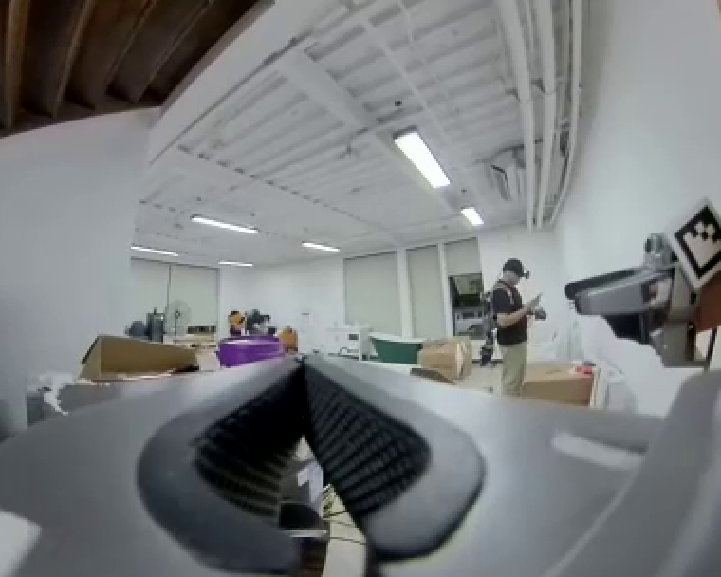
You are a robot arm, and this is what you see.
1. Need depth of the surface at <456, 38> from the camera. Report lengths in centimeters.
135.3
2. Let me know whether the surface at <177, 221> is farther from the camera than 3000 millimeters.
Yes
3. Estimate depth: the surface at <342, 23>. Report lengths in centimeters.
90.7
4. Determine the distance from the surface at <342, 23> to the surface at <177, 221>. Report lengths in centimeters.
418.0
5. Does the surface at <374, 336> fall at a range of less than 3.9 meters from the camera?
No
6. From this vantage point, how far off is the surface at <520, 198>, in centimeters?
393.5
